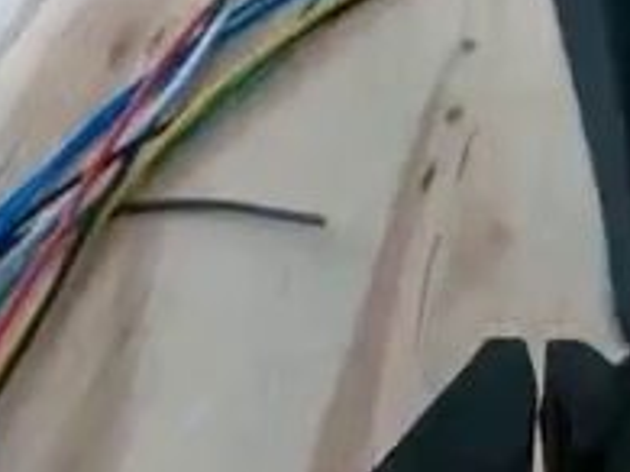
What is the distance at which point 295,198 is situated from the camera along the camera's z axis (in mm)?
239

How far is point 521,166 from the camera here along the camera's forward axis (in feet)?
0.746

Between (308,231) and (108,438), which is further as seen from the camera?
(308,231)

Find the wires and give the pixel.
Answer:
(85,185)

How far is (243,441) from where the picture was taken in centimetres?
19.6

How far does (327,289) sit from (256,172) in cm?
4.4

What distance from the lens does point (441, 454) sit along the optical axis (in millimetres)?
77

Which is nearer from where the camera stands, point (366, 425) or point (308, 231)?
point (366, 425)

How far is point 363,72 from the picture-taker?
26.5cm

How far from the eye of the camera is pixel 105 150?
0.854ft

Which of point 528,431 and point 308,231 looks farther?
point 308,231

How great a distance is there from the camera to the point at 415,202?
228mm

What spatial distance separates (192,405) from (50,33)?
153 mm

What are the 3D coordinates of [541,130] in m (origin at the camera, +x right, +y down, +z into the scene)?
(0.052, -0.024, 0.234)

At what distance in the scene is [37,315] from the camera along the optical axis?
0.754 ft

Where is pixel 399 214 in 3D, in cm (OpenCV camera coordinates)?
(1.9, -0.5, 22.6)

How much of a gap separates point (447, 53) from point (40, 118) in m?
0.109
